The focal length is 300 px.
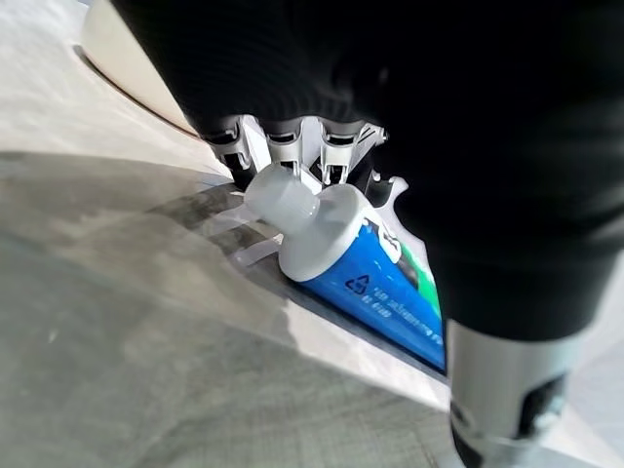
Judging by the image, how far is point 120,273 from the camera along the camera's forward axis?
9.9cm

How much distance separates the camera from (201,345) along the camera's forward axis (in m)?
0.123

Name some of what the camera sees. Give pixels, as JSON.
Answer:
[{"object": "white cap", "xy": [285, 200]}]

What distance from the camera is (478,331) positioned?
0.069 meters

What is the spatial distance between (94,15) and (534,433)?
243mm

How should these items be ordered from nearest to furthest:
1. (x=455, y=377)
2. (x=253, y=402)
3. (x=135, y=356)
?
(x=455, y=377), (x=135, y=356), (x=253, y=402)

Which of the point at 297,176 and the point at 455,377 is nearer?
the point at 455,377

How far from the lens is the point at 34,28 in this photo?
5.35 inches

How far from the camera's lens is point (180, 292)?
109 mm

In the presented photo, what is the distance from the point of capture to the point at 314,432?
110mm

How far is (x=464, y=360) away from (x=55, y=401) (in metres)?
0.115

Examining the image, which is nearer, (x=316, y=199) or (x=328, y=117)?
(x=328, y=117)

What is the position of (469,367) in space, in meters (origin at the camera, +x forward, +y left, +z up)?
(0.077, -0.038, -0.029)

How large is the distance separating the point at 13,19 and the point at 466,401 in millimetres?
228

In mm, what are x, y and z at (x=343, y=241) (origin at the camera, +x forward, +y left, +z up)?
(134, -11, 5)

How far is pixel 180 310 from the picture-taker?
123 mm

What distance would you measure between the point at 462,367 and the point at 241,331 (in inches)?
3.49

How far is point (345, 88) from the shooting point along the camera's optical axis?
0.197 ft
